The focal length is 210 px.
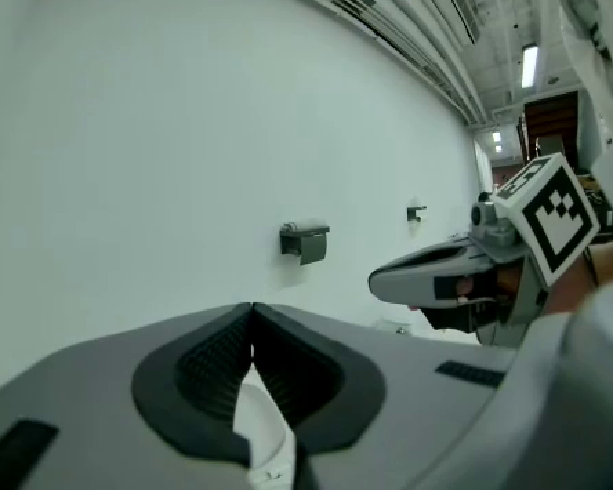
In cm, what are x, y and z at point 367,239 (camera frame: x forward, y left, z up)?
(122.3, -35.1, 2.6)

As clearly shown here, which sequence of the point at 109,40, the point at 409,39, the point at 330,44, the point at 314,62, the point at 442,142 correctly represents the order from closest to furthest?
the point at 109,40 → the point at 314,62 → the point at 330,44 → the point at 409,39 → the point at 442,142

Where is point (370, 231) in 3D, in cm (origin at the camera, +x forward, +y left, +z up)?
(123.4, -37.3, 7.3)

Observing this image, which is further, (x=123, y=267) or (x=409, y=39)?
(x=409, y=39)

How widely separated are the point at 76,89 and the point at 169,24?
1.513ft

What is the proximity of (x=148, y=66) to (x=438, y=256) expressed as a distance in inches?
36.17

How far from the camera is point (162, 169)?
1.686 ft

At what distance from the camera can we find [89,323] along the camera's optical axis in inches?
16.44

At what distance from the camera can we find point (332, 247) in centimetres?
103.0

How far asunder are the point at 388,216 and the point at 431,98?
2.074 metres

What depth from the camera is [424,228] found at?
1.798 metres

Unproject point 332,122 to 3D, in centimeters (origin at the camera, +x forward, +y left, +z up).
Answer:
(97.7, -15.8, 62.3)

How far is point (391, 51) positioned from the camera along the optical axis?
4.578ft

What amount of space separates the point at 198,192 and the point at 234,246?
22.8 centimetres

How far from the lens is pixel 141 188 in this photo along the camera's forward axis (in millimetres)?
482

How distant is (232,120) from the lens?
64.3 cm

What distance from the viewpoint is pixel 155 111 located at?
463mm

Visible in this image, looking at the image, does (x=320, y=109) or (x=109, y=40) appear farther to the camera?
(x=320, y=109)

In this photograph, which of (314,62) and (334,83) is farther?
(334,83)

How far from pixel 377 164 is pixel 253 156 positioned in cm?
86.3

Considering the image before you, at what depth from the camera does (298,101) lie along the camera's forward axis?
0.832 meters

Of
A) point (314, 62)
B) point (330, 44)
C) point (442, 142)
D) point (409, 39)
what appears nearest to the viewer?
point (314, 62)

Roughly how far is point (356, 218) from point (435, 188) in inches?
55.40
